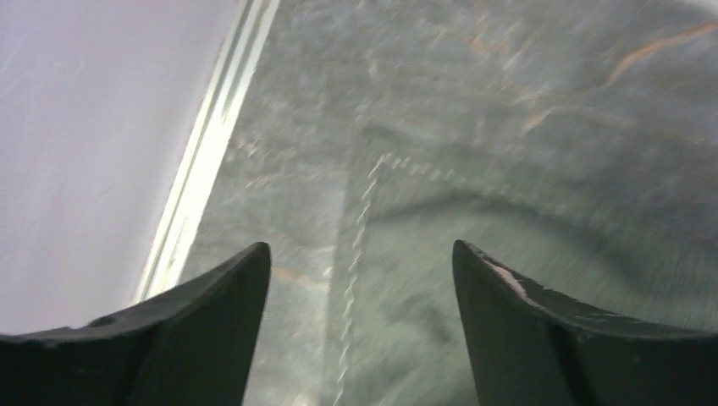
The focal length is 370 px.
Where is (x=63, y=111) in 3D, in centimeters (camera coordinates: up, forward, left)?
(7.9, 30.9, 25.7)

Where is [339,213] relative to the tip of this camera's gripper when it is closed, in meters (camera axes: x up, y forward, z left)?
(0.010, 0.190, 0.022)

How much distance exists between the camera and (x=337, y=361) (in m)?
0.354

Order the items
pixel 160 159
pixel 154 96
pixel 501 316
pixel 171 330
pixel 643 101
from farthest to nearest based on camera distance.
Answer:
pixel 160 159 > pixel 154 96 > pixel 643 101 > pixel 501 316 > pixel 171 330

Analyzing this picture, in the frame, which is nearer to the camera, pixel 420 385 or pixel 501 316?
pixel 501 316

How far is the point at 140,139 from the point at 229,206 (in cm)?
11.0

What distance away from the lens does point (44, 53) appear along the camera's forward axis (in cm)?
29.3

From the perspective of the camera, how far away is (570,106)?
0.280 meters

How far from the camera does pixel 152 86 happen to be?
0.349 meters

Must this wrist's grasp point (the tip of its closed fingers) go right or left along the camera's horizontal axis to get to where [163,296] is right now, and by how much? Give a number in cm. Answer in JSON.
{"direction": "left", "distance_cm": 4.9}

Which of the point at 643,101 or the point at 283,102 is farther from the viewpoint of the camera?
the point at 283,102

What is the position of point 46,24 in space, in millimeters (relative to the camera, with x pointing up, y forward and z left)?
(143, 290, 254)

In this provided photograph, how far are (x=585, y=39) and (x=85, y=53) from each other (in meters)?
0.401

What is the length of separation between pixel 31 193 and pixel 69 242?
0.198 ft

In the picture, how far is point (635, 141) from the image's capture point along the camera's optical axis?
0.270m

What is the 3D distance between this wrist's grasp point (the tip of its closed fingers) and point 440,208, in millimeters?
178

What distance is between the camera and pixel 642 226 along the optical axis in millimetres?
274

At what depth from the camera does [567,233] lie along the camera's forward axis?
0.945 feet

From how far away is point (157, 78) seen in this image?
1.143 ft

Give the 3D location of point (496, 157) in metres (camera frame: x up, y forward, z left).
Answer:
(0.038, 0.298, -0.107)

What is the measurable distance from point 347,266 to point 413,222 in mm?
75

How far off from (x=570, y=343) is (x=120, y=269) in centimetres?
47.4

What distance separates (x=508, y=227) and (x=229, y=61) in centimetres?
30.5

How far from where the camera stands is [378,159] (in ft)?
1.065

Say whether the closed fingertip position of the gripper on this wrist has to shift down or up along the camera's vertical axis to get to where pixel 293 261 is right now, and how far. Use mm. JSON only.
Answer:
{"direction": "down", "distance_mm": 38}

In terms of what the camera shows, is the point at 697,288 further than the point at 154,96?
No

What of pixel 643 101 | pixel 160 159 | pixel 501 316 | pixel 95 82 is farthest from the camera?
pixel 160 159
